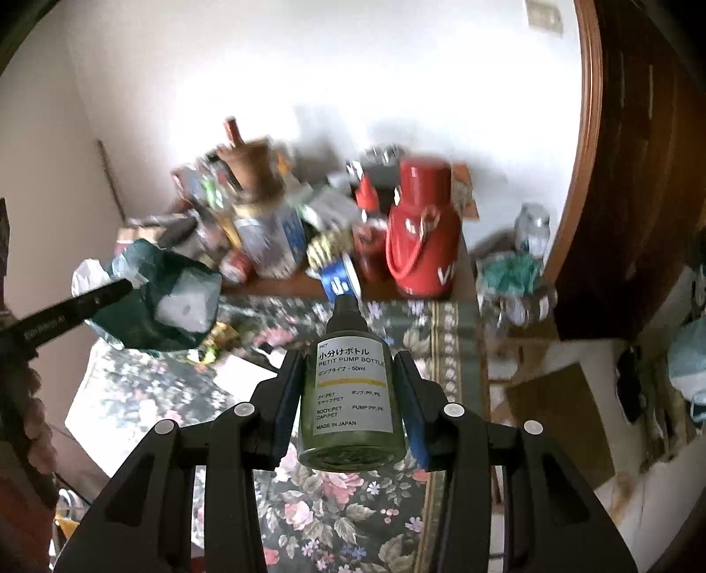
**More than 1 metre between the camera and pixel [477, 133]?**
no

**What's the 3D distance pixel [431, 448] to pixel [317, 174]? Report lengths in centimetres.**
68.6

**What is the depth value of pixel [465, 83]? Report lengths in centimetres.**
40.9

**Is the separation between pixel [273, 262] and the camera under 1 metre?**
yes

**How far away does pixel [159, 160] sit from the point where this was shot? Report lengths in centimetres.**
65.5

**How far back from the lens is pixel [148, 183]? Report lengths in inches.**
28.4

